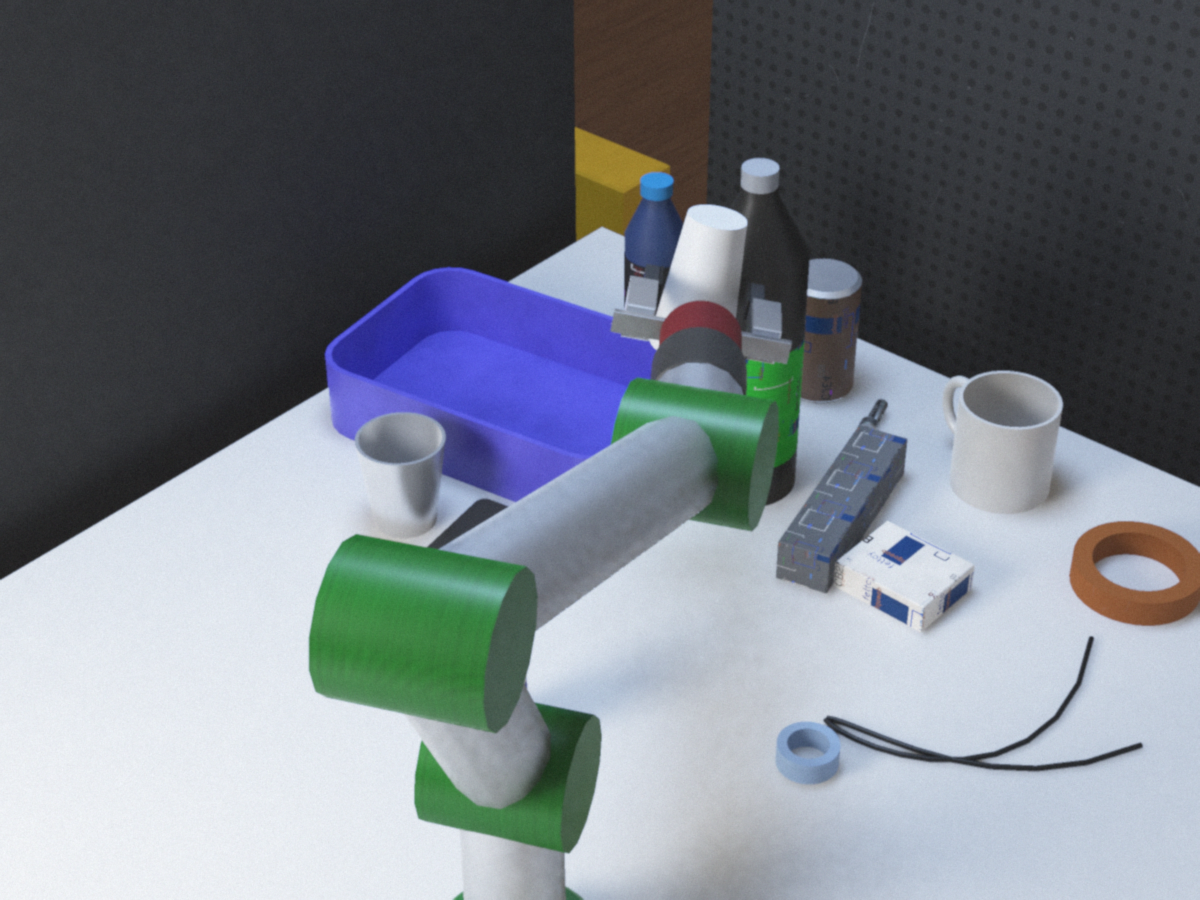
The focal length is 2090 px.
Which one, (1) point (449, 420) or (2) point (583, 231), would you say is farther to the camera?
(2) point (583, 231)

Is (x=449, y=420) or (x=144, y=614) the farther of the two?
(x=449, y=420)

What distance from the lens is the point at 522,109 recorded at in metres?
2.108

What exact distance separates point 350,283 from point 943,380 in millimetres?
574

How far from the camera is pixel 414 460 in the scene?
5.929ft

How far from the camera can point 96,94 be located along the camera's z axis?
1.682m

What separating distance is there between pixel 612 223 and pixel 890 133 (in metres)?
0.988

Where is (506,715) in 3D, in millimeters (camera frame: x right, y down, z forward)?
(-49, 138, 1086)

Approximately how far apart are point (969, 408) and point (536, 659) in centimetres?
46.0

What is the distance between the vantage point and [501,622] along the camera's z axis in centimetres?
104.6

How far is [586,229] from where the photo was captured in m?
3.140

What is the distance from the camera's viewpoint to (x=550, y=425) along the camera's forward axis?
1916 millimetres

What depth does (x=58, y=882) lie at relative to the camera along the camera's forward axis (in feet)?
4.845

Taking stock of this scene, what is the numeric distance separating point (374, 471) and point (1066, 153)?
29.79 inches

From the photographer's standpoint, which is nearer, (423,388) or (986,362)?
(423,388)

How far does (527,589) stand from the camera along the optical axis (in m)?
1.084

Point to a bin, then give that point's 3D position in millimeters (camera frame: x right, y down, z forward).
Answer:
(488,376), at (-106, -70, 1981)

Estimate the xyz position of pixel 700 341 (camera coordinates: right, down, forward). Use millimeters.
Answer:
(70, -75, 1453)
